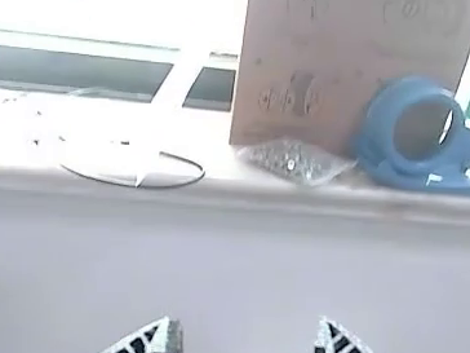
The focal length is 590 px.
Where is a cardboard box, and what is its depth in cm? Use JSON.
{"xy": [346, 18], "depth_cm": 44.2}
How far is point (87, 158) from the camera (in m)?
0.459
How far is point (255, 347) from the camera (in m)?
0.561
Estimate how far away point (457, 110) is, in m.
0.455
